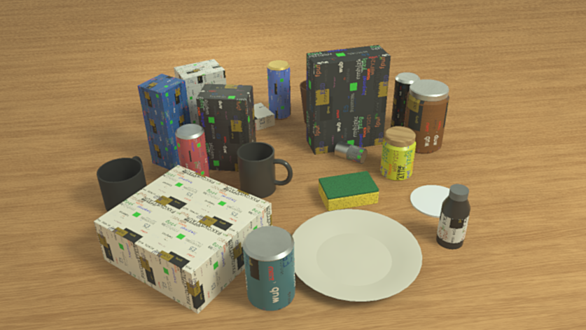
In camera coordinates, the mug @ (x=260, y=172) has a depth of 997 mm.
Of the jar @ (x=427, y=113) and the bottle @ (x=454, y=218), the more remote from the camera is the jar.
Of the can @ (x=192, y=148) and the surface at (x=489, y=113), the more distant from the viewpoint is the surface at (x=489, y=113).
